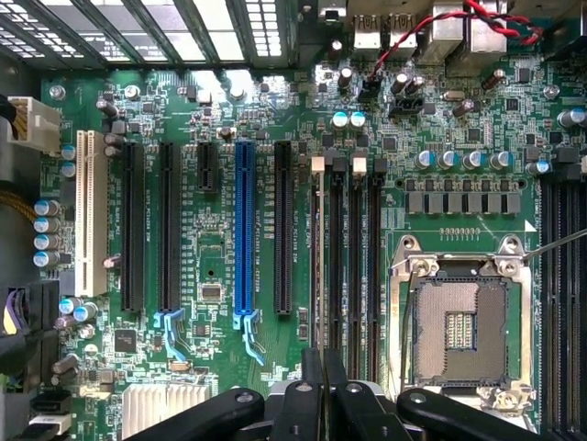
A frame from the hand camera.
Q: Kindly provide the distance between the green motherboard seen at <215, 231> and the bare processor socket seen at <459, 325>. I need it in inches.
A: 5.6 inches.
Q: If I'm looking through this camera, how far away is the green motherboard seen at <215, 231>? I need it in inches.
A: 7.8 inches.
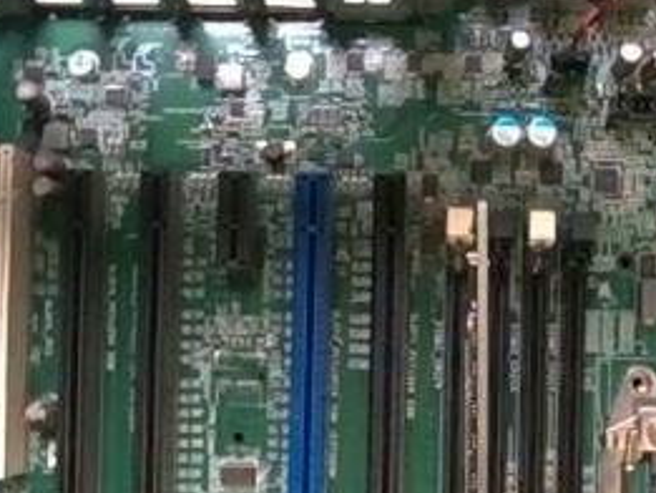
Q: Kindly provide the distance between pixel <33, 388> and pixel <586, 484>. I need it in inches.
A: 5.9 inches.
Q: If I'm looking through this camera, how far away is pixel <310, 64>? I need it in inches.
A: 10.8 inches.
